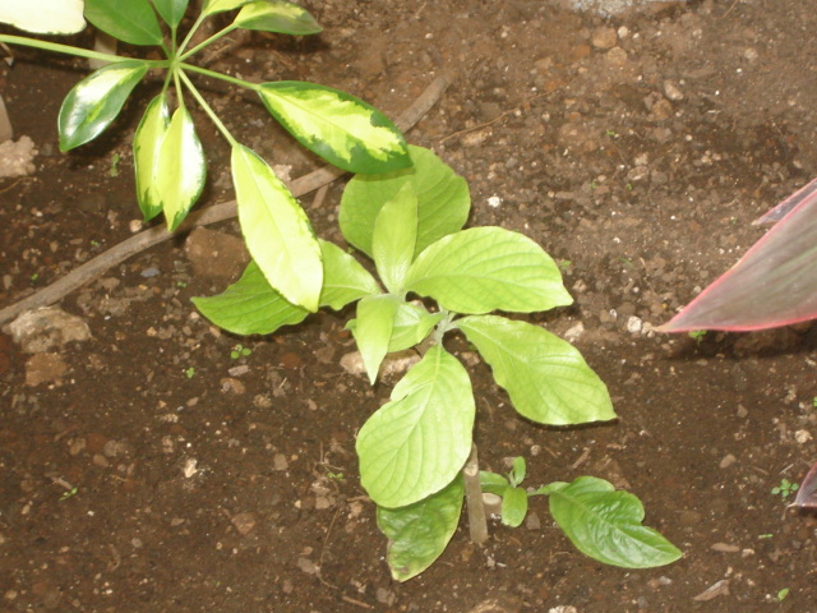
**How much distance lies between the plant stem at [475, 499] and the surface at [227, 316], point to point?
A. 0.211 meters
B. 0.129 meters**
A

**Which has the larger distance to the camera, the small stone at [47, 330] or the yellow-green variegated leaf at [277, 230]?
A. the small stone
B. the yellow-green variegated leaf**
A

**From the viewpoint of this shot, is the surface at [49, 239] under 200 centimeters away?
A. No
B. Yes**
B

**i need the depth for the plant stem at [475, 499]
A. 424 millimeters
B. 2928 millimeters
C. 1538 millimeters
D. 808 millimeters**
D

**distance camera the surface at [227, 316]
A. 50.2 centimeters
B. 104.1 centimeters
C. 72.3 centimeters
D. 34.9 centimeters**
C

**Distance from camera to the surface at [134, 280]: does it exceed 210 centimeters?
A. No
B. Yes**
A

